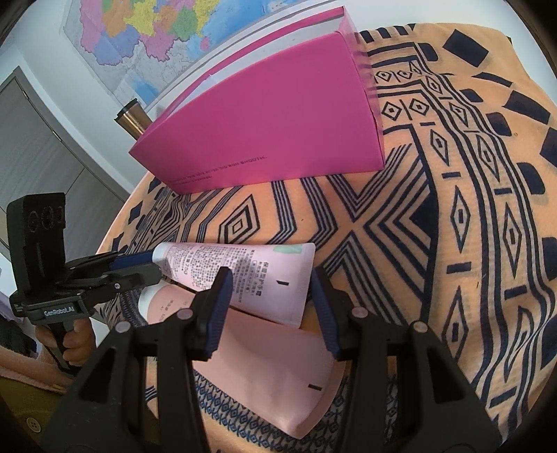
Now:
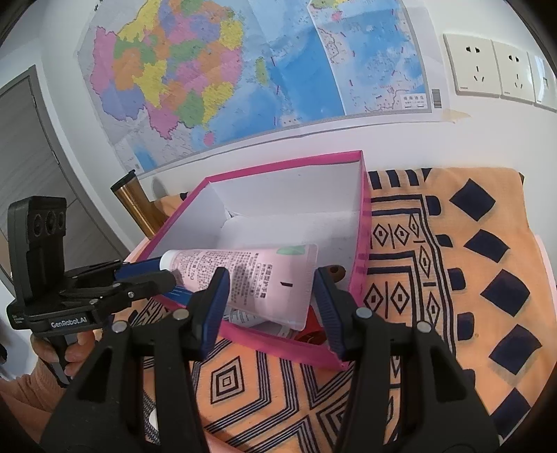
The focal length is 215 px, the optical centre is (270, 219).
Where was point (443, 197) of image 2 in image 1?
[435, 44]
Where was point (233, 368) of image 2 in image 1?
[243, 208]
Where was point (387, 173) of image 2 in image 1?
[377, 30]
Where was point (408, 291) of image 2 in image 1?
[425, 103]
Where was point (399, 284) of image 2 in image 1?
[413, 99]
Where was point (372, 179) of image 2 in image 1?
[364, 36]
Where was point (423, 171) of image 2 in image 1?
[409, 25]
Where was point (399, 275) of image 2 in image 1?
[411, 94]
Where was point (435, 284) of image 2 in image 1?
[451, 98]
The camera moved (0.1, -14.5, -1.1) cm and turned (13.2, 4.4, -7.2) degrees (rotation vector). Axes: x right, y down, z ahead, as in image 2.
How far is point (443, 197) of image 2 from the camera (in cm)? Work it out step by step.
Same point in image 1: (435, 44)
Lens distortion: too large to triangulate
Depth by eye ≈ 23.4 cm
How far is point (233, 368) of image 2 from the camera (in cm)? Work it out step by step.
Same point in image 1: (243, 208)
Lens distortion: too large to triangulate
Depth by eye ≈ 20.8 cm
